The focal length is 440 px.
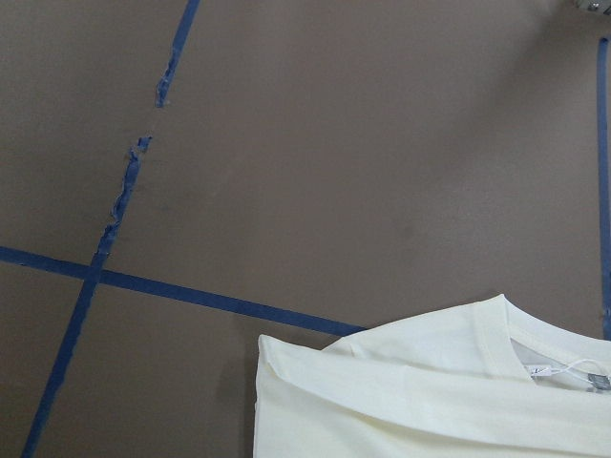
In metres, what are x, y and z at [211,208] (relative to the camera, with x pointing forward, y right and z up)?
(0.345, -0.073, 0.018)

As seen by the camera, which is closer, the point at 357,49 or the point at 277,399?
the point at 277,399

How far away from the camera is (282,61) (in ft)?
1.288

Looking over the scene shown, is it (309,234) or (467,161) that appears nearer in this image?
(309,234)

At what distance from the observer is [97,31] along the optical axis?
14.84 inches

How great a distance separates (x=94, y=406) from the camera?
0.293m

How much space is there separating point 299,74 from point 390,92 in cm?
8.3

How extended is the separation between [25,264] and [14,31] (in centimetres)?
20.2

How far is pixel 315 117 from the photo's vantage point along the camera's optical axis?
0.380m

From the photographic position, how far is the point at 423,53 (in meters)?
0.416

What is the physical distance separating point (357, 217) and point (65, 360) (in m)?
0.234

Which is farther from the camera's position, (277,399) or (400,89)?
(400,89)

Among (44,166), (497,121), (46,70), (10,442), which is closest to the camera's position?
(10,442)

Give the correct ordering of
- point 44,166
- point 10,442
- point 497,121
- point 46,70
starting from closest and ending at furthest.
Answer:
1. point 10,442
2. point 44,166
3. point 46,70
4. point 497,121

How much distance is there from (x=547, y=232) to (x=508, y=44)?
19.2cm

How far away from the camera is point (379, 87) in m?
0.398

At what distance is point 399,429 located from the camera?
1.019 ft

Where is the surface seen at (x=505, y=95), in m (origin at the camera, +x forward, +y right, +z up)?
(0.415, 0.186, 0.127)

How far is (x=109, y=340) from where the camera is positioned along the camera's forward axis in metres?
0.307

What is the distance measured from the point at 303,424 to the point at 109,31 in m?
0.353

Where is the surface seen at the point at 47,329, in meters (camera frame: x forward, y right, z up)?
(0.304, -0.178, -0.067)

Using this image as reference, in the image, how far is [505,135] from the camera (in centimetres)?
40.1

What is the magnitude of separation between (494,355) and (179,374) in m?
0.231
